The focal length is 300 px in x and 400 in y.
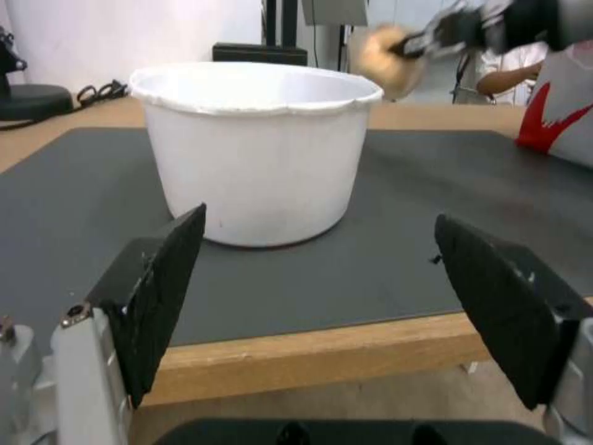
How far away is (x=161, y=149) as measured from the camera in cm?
23.8

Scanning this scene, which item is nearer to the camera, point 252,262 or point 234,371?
point 234,371

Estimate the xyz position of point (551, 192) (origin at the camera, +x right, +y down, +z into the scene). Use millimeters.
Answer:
(333, -30, 385)

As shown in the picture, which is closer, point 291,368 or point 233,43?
point 291,368

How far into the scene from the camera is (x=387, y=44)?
379mm

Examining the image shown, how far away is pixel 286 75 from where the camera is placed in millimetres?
384

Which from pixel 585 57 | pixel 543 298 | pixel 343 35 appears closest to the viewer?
pixel 543 298

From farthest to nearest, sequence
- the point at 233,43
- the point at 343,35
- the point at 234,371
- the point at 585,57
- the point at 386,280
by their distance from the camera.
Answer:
the point at 343,35
the point at 233,43
the point at 585,57
the point at 386,280
the point at 234,371

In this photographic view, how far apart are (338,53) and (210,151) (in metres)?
2.728

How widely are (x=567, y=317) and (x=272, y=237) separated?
0.204 meters

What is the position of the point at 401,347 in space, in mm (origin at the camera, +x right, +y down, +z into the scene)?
(68, 60, 191)

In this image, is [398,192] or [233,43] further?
[233,43]

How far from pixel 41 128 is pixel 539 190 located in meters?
0.733

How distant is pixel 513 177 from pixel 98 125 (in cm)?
65.6

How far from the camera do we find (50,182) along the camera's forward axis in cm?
32.8

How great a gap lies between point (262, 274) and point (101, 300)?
6.15 inches

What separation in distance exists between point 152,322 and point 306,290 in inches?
5.71

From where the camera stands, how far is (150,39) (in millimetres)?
692

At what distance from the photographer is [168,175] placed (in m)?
0.250

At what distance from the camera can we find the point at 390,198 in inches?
13.63

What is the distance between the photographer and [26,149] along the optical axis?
15.76 inches

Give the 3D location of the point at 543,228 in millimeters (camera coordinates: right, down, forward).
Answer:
(260, 5, 311)

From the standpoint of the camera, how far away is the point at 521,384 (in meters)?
0.083
